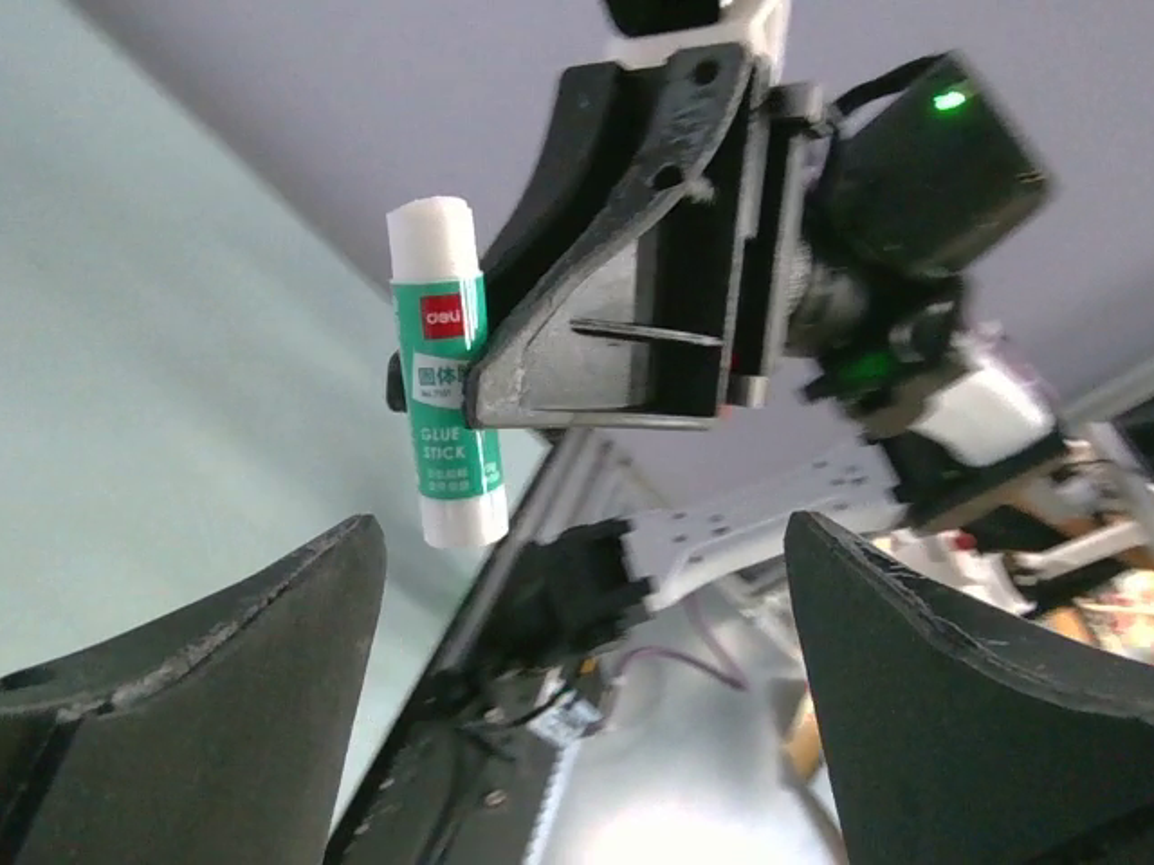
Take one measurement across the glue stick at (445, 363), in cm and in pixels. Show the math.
True size ≈ 7.4 cm
Endpoints: (428, 199), (466, 547)
Apparent size = √((466 - 428)² + (547 - 199)²) = 350 px
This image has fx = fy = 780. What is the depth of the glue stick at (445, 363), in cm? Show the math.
Depth = focal length · true size / apparent size = 780 · 7.4 / 350 = 16.5 cm
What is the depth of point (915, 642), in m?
0.091
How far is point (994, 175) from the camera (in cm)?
24.1
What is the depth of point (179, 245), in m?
0.632
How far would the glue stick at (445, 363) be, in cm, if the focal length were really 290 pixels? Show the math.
Depth = focal length · true size / apparent size = 290 · 7.4 / 350 = 6.1 cm
